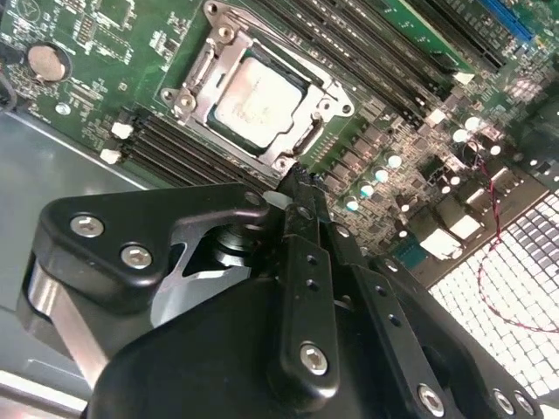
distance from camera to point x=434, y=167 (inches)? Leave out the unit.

9.0

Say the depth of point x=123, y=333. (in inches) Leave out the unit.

2.6

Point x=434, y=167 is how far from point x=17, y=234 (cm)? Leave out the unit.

32.9

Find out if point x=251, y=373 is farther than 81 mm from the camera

no

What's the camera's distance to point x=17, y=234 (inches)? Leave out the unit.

11.2

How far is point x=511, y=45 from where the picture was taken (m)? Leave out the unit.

0.190

